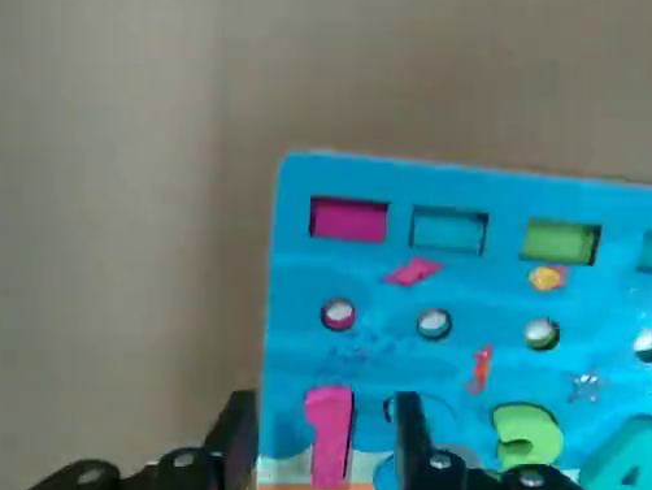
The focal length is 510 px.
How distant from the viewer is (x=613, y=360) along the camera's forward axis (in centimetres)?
16.7

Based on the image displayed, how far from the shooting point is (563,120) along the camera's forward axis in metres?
0.16

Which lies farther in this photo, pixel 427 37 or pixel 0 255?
pixel 0 255

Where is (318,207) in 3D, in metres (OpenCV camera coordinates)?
(-0.002, -0.012, 0.165)

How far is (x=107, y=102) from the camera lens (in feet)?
0.55

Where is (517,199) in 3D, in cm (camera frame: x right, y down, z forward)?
(6.1, -1.5, 15.9)

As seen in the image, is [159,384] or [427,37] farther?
[159,384]

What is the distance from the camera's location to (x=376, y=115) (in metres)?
0.16

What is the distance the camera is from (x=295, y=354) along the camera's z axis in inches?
6.86

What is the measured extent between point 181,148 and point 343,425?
0.11 metres

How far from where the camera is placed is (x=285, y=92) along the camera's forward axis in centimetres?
16.3

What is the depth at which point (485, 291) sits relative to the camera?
165 mm

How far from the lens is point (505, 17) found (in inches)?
6.02

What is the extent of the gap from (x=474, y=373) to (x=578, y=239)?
57 mm

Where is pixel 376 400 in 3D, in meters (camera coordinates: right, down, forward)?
(0.018, 0.055, 0.176)

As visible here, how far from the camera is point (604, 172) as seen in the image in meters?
0.16

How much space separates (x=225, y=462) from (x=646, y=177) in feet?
0.51

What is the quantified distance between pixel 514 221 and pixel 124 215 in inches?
5.13

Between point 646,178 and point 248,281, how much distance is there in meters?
0.14

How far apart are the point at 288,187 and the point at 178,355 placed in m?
0.07

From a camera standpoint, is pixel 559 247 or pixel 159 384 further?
pixel 159 384
